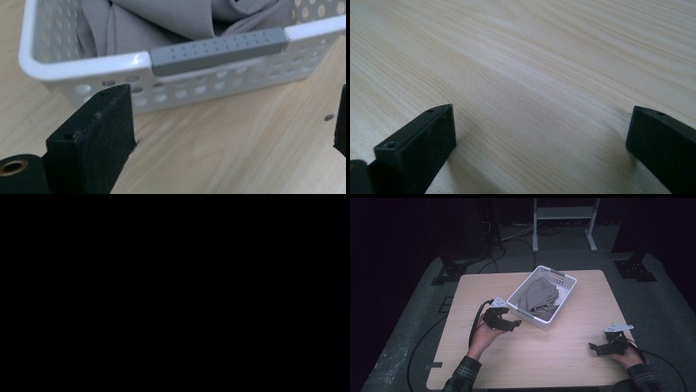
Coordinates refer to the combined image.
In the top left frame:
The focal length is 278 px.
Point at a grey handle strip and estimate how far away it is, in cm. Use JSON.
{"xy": [218, 49], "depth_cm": 15.4}
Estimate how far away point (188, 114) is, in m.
0.223
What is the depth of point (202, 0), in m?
0.201
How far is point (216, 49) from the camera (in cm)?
15.4
